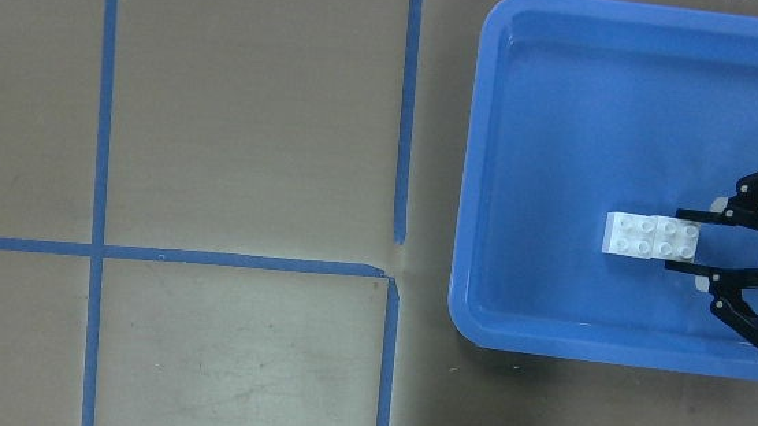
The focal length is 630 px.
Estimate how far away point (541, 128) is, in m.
0.500
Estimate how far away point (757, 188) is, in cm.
42.6
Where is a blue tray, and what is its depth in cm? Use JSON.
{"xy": [615, 107], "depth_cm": 49.8}
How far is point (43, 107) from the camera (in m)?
0.511
